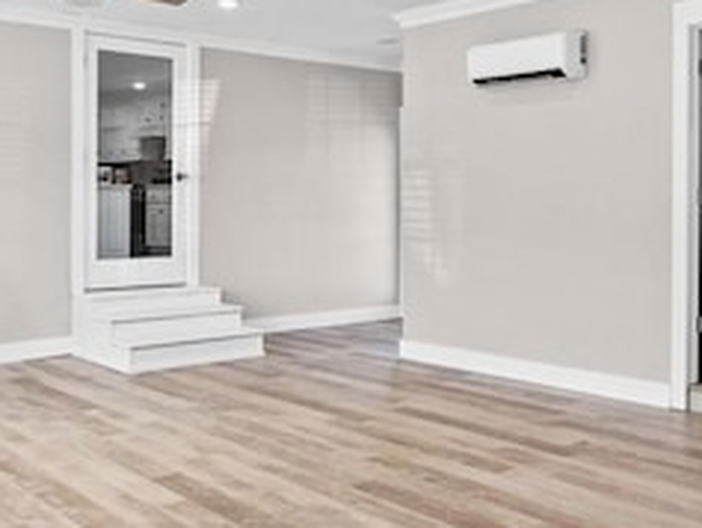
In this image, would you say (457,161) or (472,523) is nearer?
(472,523)

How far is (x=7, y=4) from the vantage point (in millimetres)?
6074

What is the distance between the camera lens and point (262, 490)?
3617 mm

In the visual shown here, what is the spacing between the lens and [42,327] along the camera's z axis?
6.53 meters

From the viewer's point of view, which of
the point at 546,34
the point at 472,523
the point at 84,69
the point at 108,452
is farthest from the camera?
the point at 84,69

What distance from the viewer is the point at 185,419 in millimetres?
4756

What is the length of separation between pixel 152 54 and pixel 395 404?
3708 mm

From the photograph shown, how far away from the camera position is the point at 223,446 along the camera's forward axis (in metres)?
4.26

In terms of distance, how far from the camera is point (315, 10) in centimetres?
633

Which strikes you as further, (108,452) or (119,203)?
(119,203)

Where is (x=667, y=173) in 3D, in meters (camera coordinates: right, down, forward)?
(1.83, -0.53, 4.97)

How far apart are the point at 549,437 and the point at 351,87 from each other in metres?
4.83

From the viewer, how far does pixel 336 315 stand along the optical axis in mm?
8330

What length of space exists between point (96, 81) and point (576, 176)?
12.3 feet

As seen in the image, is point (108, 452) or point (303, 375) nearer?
point (108, 452)

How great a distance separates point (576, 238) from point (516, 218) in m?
0.47

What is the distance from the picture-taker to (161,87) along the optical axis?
7142 mm

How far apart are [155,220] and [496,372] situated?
310cm

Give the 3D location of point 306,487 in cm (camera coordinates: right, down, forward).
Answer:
(-18, 92, 365)

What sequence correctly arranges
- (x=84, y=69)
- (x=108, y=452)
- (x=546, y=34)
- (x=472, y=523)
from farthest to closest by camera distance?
(x=84, y=69) → (x=546, y=34) → (x=108, y=452) → (x=472, y=523)

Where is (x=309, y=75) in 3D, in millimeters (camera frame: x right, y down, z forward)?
(-385, -1768, 8000)

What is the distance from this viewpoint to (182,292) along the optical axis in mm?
7077

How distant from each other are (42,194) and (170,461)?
3.20 metres
